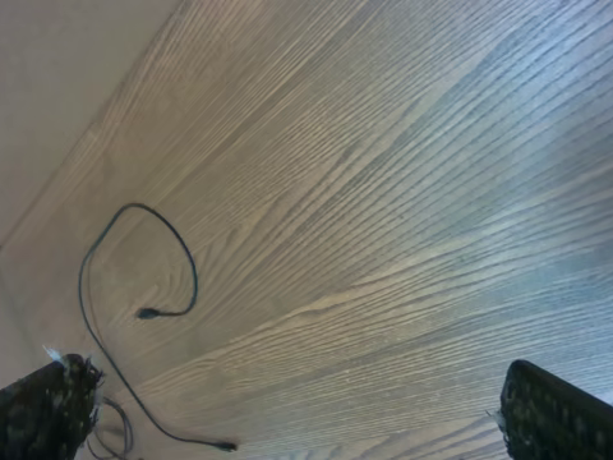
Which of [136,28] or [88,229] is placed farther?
[88,229]

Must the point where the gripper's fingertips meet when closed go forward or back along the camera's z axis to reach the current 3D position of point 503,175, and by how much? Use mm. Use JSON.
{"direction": "forward", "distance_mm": 241}

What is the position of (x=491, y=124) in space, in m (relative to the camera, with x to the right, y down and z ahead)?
(0.149, -0.085, 0.332)

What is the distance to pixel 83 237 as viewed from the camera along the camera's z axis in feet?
2.222

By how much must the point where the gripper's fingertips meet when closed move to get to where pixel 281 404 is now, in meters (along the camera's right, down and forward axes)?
(-0.030, 0.184, 0.424)

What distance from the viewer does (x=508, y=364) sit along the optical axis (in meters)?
0.364

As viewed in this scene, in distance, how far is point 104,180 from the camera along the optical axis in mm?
617

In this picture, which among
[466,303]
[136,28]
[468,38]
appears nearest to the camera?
[468,38]

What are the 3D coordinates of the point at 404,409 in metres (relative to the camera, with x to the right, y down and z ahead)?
(0.101, 0.186, 0.429)

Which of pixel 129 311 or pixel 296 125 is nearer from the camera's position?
pixel 296 125

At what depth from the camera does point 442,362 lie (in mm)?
396

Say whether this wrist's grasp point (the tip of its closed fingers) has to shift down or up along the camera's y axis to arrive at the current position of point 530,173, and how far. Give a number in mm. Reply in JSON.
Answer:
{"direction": "up", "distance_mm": 79}

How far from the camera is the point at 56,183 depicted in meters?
0.688

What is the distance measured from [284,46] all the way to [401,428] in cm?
41.2

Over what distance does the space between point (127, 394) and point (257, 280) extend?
0.394 meters

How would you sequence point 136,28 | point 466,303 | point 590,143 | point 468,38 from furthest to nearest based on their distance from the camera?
point 136,28, point 466,303, point 468,38, point 590,143

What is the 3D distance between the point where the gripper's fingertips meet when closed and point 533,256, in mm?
304

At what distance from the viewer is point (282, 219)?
1.506 feet

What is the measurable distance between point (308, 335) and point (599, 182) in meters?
0.314

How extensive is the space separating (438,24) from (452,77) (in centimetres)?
4.4

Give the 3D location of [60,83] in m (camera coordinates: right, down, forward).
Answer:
(-0.304, -0.181, 0.506)

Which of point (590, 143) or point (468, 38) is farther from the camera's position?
point (468, 38)

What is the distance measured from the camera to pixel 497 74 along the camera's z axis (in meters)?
0.323

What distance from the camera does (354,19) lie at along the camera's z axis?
373mm

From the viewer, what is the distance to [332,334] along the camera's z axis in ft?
1.493

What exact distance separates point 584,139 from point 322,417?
1.274 ft

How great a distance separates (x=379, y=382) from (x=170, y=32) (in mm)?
465
